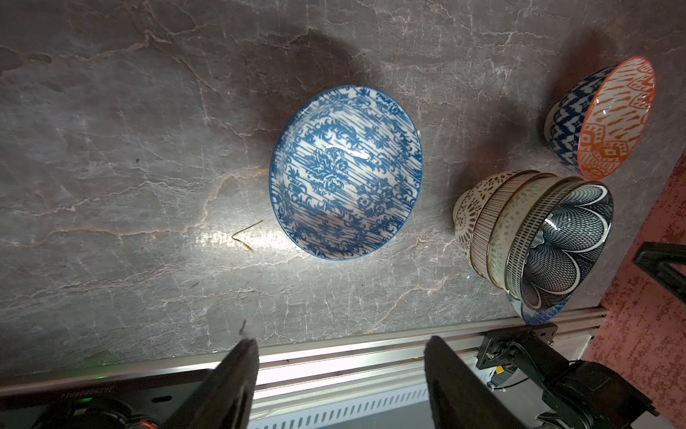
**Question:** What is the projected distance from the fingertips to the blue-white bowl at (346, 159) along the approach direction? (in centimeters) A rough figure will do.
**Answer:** 15

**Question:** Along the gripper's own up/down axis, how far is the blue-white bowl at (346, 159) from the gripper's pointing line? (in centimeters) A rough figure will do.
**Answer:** up 3

